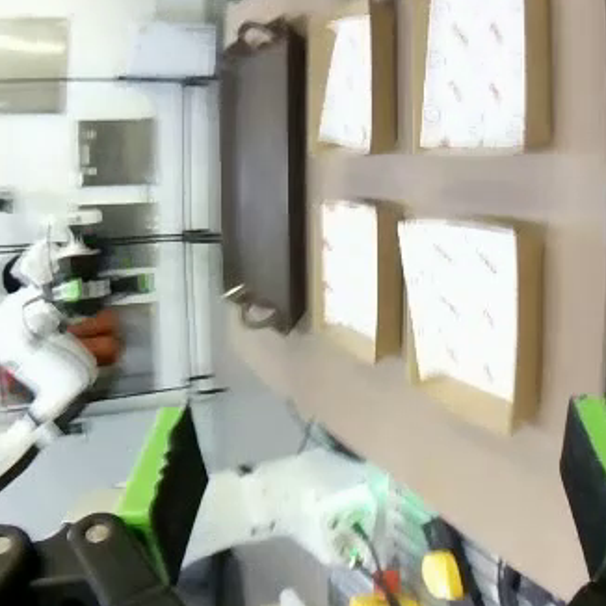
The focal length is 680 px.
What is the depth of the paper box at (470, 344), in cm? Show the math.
True size ≈ 15.2 cm
Opposite edges: (470, 222), (470, 421)
Size in the image = 421 - 222 = 199 px
Distance from the camera = focal length · true size / size in the image = 680 · 15.2 / 199 = 51.9 cm
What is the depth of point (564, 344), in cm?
43.4
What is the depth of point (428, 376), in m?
0.551
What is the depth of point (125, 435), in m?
4.181
